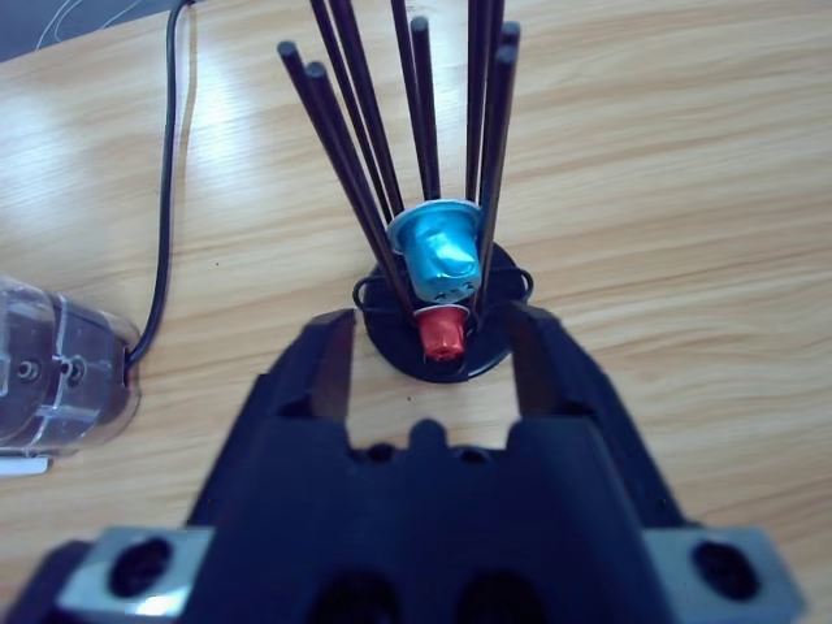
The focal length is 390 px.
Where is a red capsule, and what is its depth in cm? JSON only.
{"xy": [440, 324], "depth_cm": 21.9}
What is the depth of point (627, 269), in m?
0.27
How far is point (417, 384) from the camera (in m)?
0.26
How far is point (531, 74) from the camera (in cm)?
31.4
